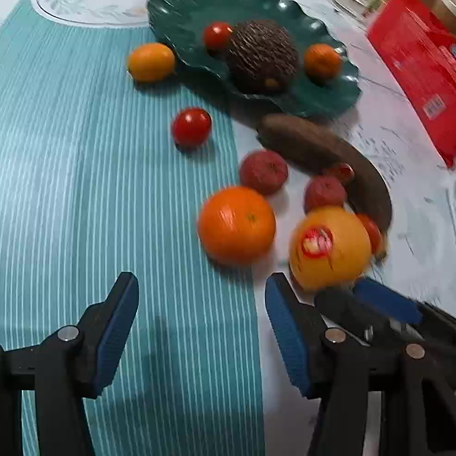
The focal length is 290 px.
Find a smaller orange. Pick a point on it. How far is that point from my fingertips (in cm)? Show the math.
Where the fingertips would meet: pixel (197, 282), depth ~ 13.1 cm
Smaller orange: pixel (237, 225), depth ~ 14.7 cm
Ahead = object depth - fingertip depth = 14.7 - 13.1 = 1.6 cm
Right of the fingertips ~ 2.0 cm
Down from the fingertips ~ -2.6 cm
Total distance = sqrt(ahead**2 + right**2 + down**2) = sqrt(1.6**2 + 2.0**2 + (-2.6)**2) = 3.6 cm
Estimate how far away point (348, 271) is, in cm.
14.7
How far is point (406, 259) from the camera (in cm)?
22.2
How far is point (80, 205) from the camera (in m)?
0.162
